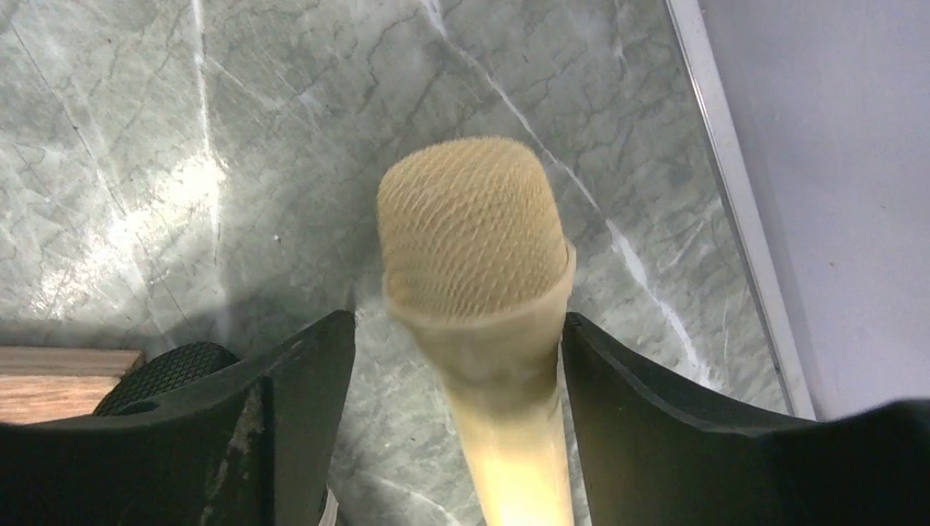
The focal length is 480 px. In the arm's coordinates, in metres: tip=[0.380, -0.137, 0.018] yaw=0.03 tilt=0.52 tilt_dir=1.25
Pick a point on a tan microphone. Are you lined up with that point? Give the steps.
Tan microphone: pixel (476, 249)
Where the gripper would land: (455, 320)
Error right in the image ≈ 0.000 m
Error up in the image ≈ 0.036 m
Image right, in the arm's axes = (cos(yaw), sin(yaw)) = (cos(0.03), sin(0.03)) = (1.000, 0.030)
Image up, in the arm's axes = (-sin(yaw), cos(yaw)) = (-0.030, 1.000)
Move = error right × image right + error up × image up = 0.000 × (1.000, 0.030) + 0.036 × (-0.030, 1.000) = (-0.001, 0.036) m
New position = tip + move = (0.380, -0.137) + (-0.001, 0.036) = (0.379, -0.101) m
Length of the move = √((-0.001)² + 0.036²) = 0.036 m
Lined up (within 0.02 m)? 0.036 ≥ 0.02, so no
